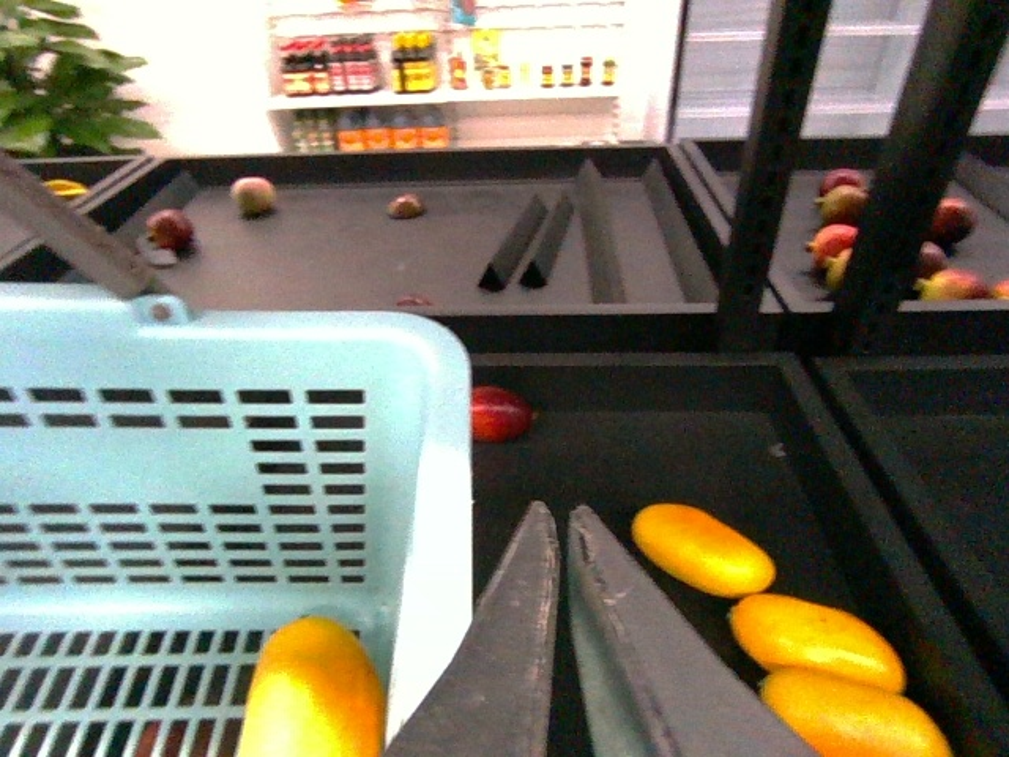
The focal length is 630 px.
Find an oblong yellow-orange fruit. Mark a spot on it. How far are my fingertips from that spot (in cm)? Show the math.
Where the fingertips would meet: pixel (554, 527), depth ≈ 10.0 cm
Oblong yellow-orange fruit: pixel (681, 536), depth ≈ 55.1 cm
Ahead = object depth − fingertip depth = 55.1 − 10.0 = 45.1 cm
Right of the fingertips ≈ 14.8 cm
Down from the fingertips ≈ 11.0 cm
Straight-line distance = √(ahead² + right² + down²) = √(45.1² + 14.8² + 11.0²) = 48.7 cm
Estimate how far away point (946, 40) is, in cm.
55.1
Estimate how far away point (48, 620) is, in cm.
37.9
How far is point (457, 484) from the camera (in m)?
0.215
